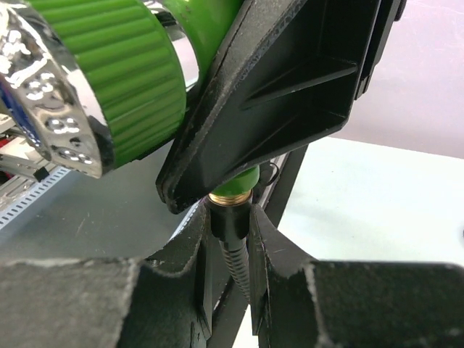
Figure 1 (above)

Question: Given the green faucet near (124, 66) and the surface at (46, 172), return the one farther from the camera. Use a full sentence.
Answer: Seen from the camera, of the green faucet near (124, 66) and the surface at (46, 172) the further one is the surface at (46, 172).

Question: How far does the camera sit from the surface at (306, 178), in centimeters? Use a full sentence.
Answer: The camera is separated from the surface at (306, 178) by 59.0 cm.

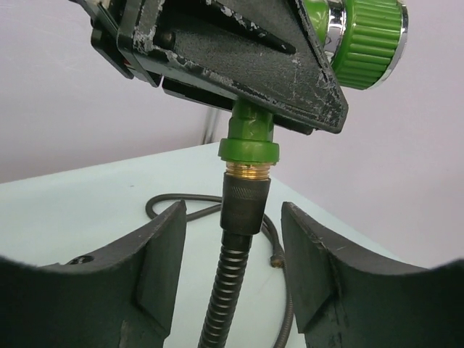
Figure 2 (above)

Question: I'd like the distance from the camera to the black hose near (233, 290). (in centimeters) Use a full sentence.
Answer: From where the picture was taken, the black hose near (233, 290) is about 13.3 cm away.

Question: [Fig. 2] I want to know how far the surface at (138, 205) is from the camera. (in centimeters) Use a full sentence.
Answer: The picture puts the surface at (138, 205) at a depth of 56.0 cm.

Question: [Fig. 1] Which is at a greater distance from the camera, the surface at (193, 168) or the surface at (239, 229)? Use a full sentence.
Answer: Measured from the camera, the farther of the surface at (193, 168) and the surface at (239, 229) is the surface at (239, 229).

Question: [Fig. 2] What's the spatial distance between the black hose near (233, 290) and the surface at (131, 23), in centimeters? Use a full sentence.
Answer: In the real scene, the black hose near (233, 290) and the surface at (131, 23) are separated by 11.6 cm, point to point.

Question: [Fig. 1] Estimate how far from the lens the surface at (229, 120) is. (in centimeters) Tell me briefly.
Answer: The surface at (229, 120) sits 8.7 cm from the camera.

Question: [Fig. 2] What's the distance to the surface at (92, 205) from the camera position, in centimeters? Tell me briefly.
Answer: The depth of the surface at (92, 205) is 52.6 cm.

